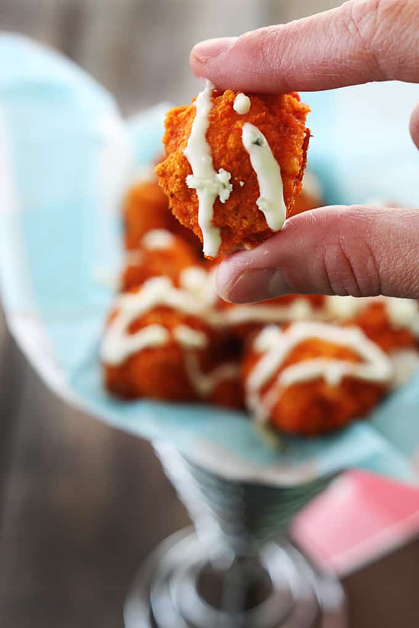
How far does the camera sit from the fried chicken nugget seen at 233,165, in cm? 24.1
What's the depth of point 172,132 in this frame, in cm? 25.5
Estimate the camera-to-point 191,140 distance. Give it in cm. 24.1
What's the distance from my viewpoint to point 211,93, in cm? 24.4
